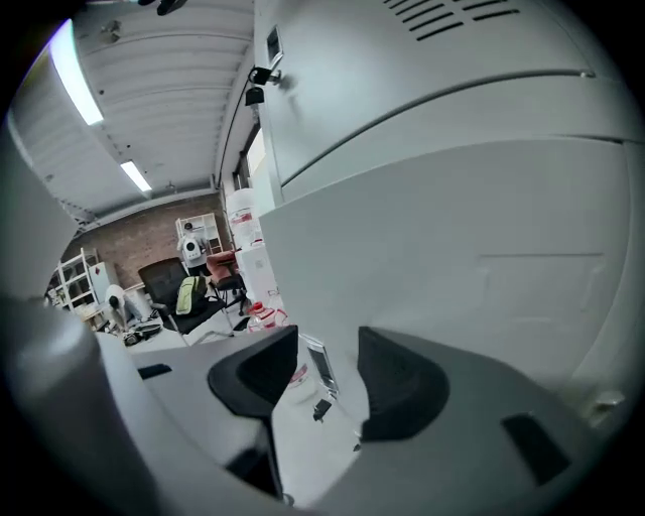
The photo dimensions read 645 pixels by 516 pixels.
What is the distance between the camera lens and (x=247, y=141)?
2.32 metres

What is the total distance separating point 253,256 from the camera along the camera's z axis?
3.839 feet

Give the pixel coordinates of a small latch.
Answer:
[320, 368]

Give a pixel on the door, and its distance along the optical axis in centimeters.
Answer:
(463, 252), 5.7 centimeters

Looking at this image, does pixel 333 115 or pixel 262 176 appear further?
pixel 262 176

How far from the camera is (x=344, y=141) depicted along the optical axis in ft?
0.29

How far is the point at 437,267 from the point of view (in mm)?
68

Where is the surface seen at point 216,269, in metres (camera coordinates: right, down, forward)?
(-1.666, 0.245, 2.046)

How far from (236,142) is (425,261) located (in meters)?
3.53

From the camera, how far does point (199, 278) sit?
1162 millimetres

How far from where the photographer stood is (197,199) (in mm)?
3517

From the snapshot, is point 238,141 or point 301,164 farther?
point 238,141

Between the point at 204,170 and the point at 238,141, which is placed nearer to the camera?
the point at 238,141

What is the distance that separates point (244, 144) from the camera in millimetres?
2404

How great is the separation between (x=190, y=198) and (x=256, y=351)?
533.5 cm

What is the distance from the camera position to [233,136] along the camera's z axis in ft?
6.83

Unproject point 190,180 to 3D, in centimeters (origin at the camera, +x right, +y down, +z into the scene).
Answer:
(-390.3, -213.1, 334.2)

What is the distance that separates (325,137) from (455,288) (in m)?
0.13

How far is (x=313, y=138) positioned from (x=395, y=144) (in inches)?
2.81
